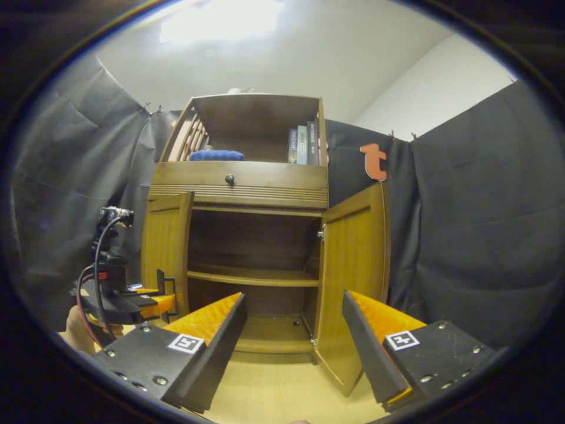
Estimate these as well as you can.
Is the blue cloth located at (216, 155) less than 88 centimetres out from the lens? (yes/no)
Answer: Yes
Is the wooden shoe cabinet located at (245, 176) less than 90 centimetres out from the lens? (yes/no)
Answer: Yes
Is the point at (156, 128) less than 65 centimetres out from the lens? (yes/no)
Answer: No
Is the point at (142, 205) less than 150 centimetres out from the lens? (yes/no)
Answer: Yes
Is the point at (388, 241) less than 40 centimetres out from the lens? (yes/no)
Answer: Yes
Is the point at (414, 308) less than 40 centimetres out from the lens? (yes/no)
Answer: No
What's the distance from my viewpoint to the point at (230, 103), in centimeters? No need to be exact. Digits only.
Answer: 74
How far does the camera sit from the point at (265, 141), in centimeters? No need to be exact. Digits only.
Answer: 101
